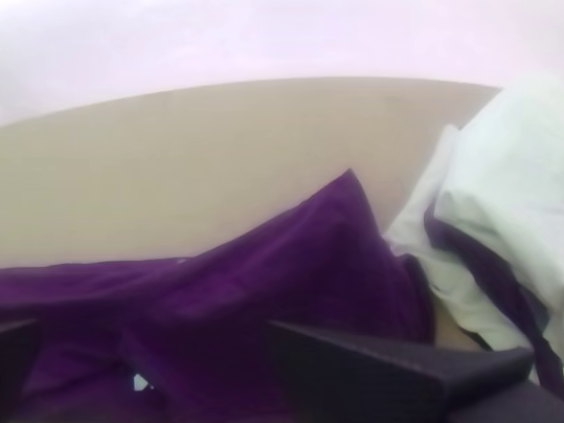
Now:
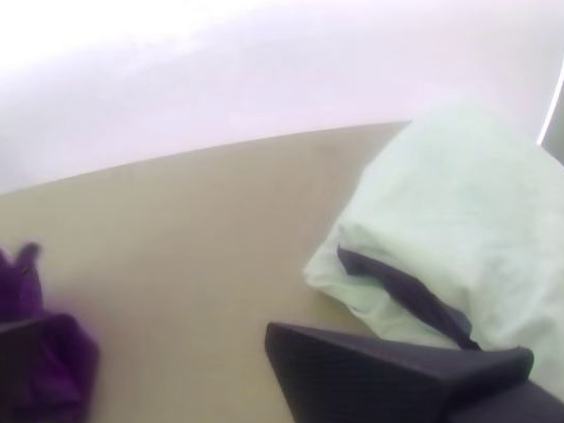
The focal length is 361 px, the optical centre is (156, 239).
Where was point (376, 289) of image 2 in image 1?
[460, 269]
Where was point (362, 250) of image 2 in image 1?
[460, 224]
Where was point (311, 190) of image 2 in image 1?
[380, 142]
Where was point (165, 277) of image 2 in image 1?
[211, 228]
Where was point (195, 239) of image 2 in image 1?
[247, 184]
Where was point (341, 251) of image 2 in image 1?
[430, 220]
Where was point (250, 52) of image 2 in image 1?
out of view
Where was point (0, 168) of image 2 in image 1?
[6, 96]
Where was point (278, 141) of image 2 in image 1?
[340, 83]
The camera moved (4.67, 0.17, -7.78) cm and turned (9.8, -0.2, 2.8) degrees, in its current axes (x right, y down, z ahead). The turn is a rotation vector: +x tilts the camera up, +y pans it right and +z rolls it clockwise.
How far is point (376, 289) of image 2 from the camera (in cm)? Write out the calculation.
In image 1: (460, 269)
Lens distortion: too large to triangulate
Estimated depth ≈ 28.1 cm
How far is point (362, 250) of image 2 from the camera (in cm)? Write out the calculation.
In image 1: (460, 224)
Lens distortion: too large to triangulate
Estimated depth ≈ 26.6 cm
